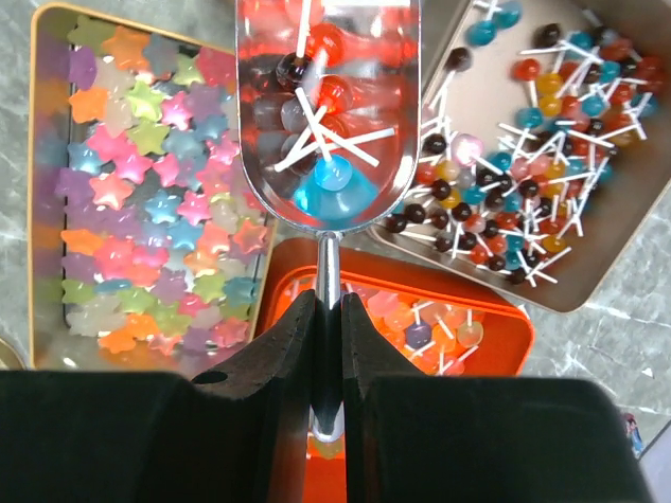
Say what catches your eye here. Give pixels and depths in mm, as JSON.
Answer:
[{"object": "metal scoop", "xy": [325, 114], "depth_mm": 130}]

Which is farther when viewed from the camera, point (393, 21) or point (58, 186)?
point (58, 186)

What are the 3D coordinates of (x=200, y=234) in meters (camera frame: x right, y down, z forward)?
(-0.083, -0.010, 0.259)

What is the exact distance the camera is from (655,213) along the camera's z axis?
34.5 cm

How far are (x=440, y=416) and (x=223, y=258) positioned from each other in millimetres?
249

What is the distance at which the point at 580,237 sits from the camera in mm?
306

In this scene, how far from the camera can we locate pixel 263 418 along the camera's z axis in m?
0.066

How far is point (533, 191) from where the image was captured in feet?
0.940

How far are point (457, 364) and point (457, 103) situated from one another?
7.98 inches

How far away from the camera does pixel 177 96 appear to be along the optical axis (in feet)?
0.751

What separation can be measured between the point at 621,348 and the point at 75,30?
0.498 meters

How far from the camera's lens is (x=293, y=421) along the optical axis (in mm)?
92

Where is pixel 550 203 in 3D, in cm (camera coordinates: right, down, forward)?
(15.8, -3.5, 30.0)

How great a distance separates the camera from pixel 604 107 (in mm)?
285

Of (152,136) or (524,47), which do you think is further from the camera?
(524,47)

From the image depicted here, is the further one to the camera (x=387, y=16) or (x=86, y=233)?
(x=86, y=233)

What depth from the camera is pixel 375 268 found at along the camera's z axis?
0.267 m

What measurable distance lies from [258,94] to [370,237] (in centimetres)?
17.1
